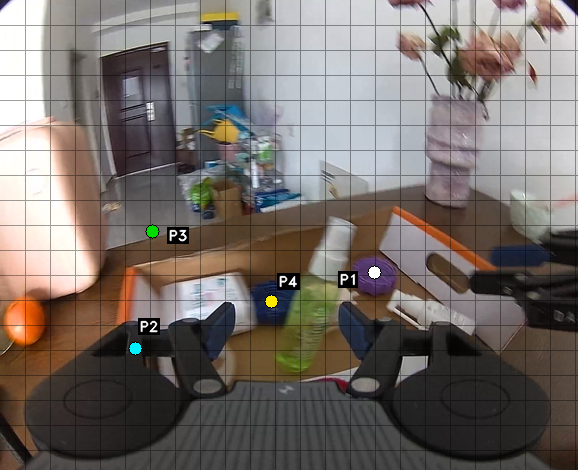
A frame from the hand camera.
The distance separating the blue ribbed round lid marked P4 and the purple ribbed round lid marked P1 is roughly 123 millimetres.
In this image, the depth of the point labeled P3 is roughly 2137 millimetres.
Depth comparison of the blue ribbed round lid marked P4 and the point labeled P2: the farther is the blue ribbed round lid marked P4.
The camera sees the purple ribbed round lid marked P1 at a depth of 299 millimetres.
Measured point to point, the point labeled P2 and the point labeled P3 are 2353 millimetres apart.
